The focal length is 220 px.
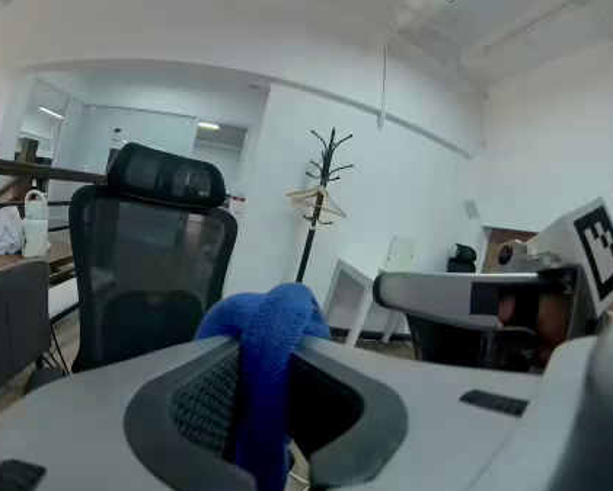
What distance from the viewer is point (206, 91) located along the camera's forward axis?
9.775ft

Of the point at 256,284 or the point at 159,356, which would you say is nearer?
the point at 159,356

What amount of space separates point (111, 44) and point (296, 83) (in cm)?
188.8

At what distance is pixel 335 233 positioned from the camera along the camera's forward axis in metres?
1.967

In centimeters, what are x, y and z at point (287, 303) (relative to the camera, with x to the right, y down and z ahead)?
(-0.8, 2.7, 9.9)

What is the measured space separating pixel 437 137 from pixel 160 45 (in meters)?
2.829

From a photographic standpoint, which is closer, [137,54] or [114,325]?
[114,325]

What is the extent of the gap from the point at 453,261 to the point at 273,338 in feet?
8.381

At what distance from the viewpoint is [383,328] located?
7.639 ft

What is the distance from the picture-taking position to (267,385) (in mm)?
86

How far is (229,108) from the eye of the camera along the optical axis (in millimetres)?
3179

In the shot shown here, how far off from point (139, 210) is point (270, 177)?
4.370ft

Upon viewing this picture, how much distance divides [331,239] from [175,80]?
3.773 metres

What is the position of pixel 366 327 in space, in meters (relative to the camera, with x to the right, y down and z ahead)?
(0.631, 0.840, 2.265)

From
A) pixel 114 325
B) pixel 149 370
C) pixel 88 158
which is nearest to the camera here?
pixel 149 370

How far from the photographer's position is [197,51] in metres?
1.336

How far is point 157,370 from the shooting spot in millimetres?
59

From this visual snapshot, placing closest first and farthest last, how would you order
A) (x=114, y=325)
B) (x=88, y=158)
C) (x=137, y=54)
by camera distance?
(x=114, y=325) → (x=137, y=54) → (x=88, y=158)

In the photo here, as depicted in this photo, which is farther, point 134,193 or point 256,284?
point 256,284

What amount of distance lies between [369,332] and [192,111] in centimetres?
416.3

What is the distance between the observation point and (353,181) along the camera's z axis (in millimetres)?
1927

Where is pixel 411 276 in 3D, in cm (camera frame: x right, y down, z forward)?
(7.2, 2.1, 15.0)

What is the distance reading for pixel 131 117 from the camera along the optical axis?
2740 mm
